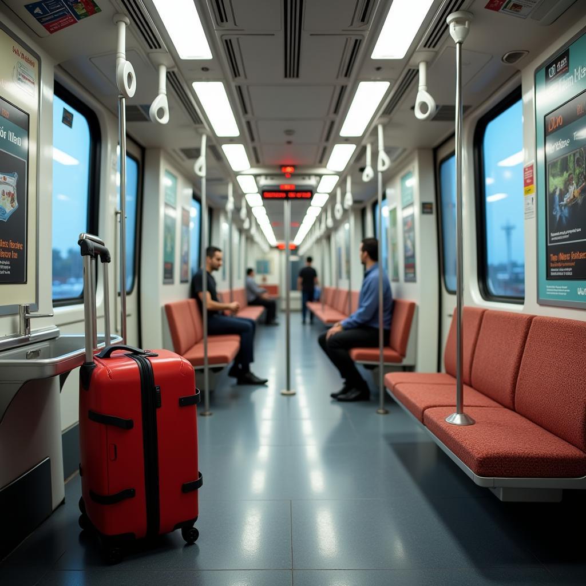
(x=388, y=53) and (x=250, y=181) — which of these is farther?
(x=250, y=181)

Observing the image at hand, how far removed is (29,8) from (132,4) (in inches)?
20.8

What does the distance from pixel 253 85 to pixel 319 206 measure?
5.91 meters

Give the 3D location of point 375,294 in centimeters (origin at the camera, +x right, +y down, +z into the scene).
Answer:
(89, 2, 511)

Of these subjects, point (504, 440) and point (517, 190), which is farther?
point (517, 190)

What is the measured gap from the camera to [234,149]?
544 centimetres

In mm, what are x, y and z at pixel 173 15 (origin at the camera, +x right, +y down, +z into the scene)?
(-677, -1569, 2666)

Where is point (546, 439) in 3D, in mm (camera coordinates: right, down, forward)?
(1187, 685, 2213)

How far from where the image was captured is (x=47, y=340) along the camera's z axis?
2.84 m

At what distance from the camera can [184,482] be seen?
7.12 feet

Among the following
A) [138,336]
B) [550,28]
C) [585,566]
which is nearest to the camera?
[585,566]

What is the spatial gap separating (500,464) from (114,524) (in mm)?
1667

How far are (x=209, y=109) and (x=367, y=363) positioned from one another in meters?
2.97

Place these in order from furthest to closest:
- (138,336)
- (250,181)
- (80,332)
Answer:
(250,181)
(138,336)
(80,332)

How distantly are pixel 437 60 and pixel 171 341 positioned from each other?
3.62 meters

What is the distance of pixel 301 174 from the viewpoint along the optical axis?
18.1 feet

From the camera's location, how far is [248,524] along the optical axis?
95.2 inches

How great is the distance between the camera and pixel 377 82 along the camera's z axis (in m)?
3.59

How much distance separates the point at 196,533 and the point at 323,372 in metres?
4.46

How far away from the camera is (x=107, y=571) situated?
201 cm

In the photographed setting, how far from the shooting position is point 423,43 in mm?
2941

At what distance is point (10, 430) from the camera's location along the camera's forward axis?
2324mm

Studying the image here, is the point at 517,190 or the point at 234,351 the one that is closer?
the point at 517,190
